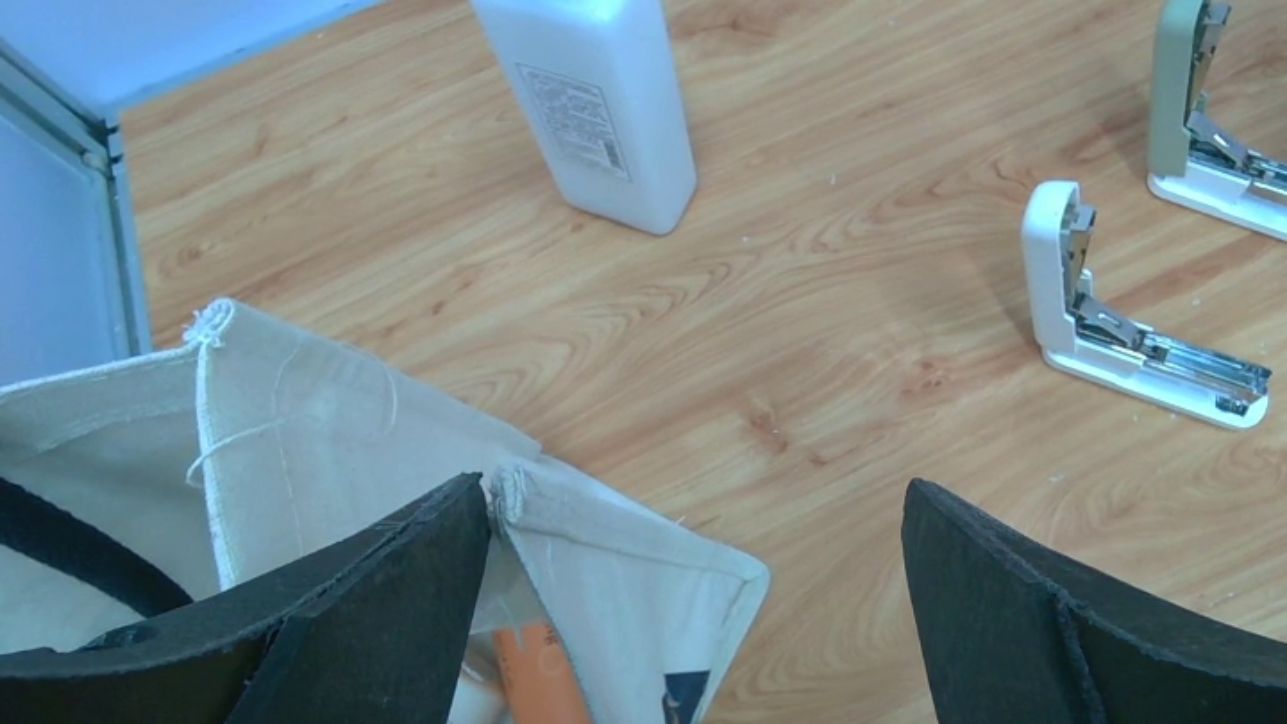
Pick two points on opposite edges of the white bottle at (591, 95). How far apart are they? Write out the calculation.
Physical size ≈ 7.8 cm
Opposite edges: (524, 110), (676, 78)
Size in the image = √((676 − 524)² + (110 − 78)²) = 155 px
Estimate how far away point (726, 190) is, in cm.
46.4
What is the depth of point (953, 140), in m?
0.46
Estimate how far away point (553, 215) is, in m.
0.47
